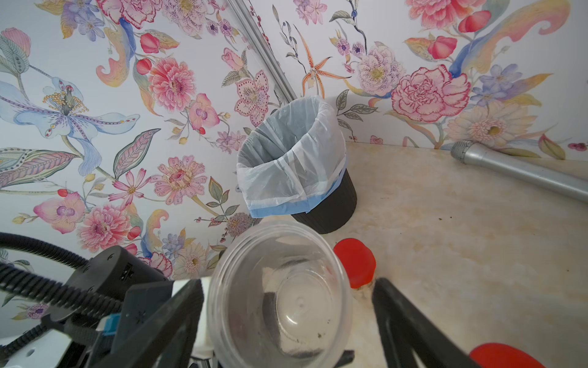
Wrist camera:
The white bag seen at (x=291, y=157) is approximately 22.9 cm in width.
